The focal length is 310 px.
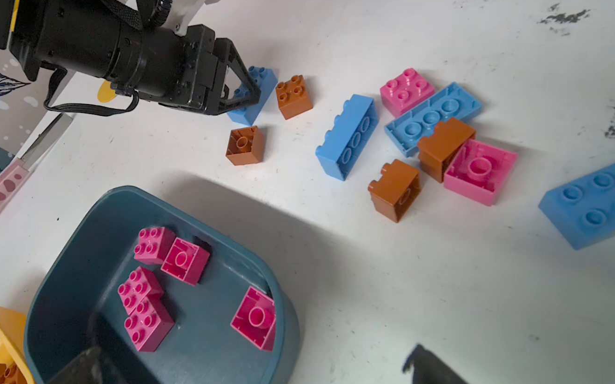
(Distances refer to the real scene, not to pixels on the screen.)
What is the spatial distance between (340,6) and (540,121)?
0.247 metres

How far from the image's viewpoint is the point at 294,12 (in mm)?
417

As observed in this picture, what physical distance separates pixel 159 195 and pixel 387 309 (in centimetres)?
27.4

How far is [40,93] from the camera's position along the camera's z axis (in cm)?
60.8

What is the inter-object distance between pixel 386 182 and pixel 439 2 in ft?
0.704

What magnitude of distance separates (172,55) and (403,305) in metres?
0.256

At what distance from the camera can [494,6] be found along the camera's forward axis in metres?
0.316

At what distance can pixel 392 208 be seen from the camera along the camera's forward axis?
23.6 cm

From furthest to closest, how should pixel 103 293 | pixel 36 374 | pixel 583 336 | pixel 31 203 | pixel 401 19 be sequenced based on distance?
1. pixel 31 203
2. pixel 401 19
3. pixel 103 293
4. pixel 36 374
5. pixel 583 336

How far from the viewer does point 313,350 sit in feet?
0.775

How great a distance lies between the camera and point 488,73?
11.36 inches

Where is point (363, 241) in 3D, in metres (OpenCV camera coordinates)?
(0.042, 0.036, 0.260)

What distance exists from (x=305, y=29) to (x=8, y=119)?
655mm

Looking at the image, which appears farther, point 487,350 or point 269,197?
point 269,197

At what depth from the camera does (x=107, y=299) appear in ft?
1.021

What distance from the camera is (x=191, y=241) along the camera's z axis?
0.991ft

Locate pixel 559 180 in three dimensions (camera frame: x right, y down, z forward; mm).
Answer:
(164, -8, 238)

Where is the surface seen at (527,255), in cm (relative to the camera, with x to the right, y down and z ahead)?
(13.6, 3.7, 22.5)

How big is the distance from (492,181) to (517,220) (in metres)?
0.029

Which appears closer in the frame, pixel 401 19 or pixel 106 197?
pixel 106 197

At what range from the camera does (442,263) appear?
0.776 feet

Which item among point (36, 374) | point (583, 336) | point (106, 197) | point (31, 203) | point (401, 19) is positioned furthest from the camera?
point (31, 203)

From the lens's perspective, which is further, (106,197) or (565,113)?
(106,197)
